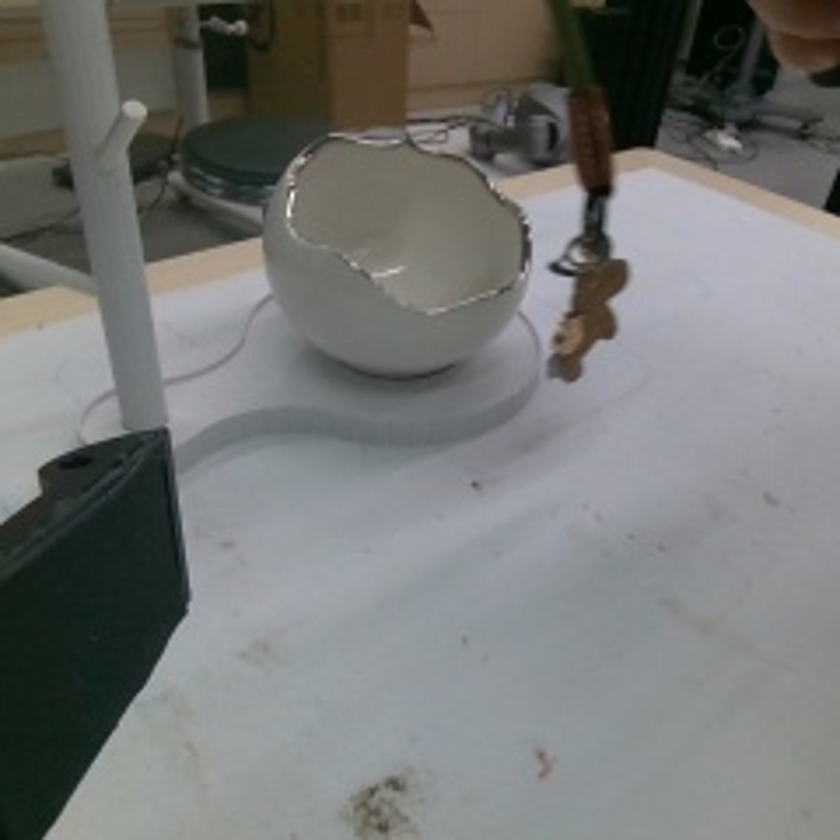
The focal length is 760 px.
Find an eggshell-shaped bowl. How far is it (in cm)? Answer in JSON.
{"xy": [393, 232], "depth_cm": 42.3}
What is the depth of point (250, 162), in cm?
119.2
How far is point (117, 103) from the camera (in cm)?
26.9
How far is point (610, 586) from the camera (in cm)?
30.9
